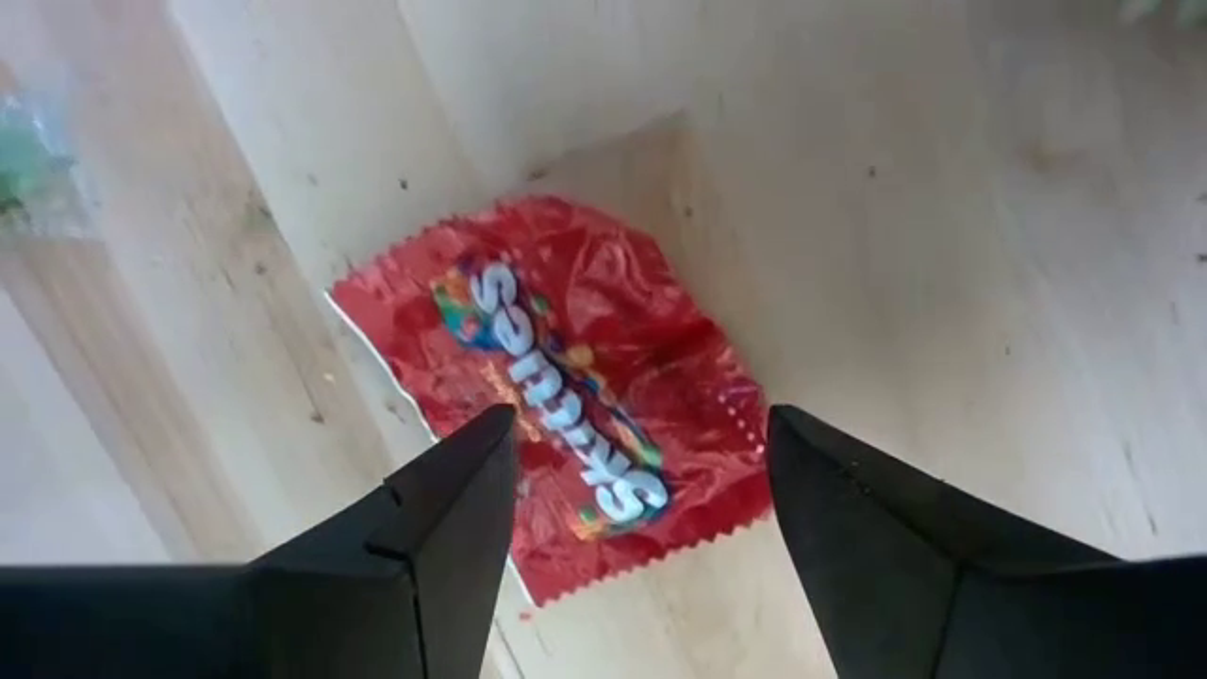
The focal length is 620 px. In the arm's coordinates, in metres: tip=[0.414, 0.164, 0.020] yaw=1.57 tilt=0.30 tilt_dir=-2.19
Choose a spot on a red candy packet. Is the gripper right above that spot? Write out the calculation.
Red candy packet: at (547, 395)
Going straight down, the gripper lands at: (668, 422)
Error right in the picture ~ -0.023 m
Error up in the picture ~ 0.005 m
Picture right, in the arm's axes = (cos(yaw), sin(yaw)) = (cos(1.57), sin(1.57)) = (0.001, 1.000)
Picture up, in the arm's axes = (-sin(yaw), cos(yaw)) = (-1.000, 0.001)
Move = error right * picture right + error up * picture up = -0.023 * (0.001, 1.000) + 0.005 * (-1.000, 0.001) = (-0.005, -0.023) m
New position = tip + move = (0.414, 0.164) + (-0.005, -0.023) = (0.409, 0.141) m
Distance to move = sqrt((-0.005)**2 + (-0.023)**2) = 0.024 m
Lined up (within 0.02 m)? 0.024 >= 0.02, so no
